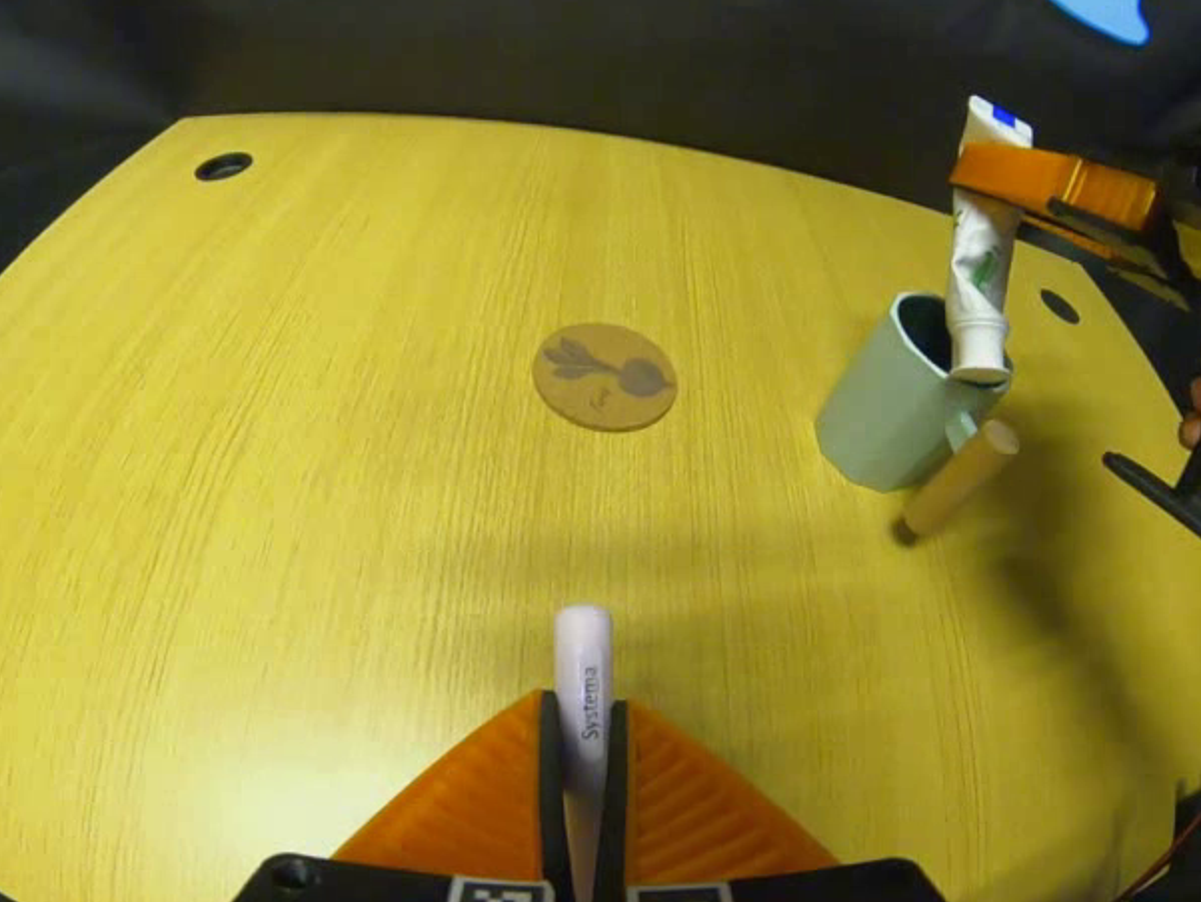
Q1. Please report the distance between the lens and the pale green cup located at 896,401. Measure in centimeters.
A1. Depth: 27.9cm.

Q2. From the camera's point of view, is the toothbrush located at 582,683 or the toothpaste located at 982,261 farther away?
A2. That would be the toothpaste.

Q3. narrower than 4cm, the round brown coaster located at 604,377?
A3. Nope.

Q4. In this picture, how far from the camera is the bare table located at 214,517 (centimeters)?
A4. That's 25.8cm.

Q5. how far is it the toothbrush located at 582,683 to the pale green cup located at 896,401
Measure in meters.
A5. That's roughly 0.220m.

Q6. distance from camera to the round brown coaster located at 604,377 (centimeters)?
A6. The depth is 35.3cm.

